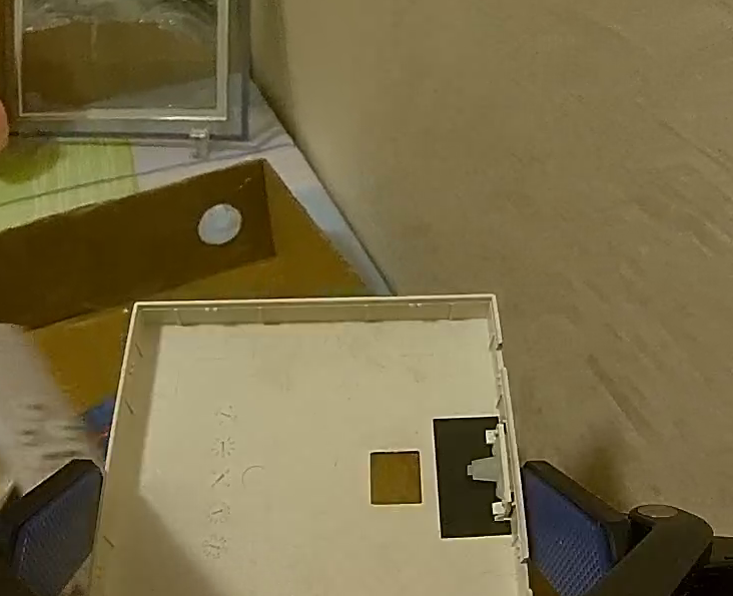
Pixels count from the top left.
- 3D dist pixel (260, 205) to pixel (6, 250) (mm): 140
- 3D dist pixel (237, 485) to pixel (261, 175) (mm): 277
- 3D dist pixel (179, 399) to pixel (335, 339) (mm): 36
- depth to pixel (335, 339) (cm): 16.3
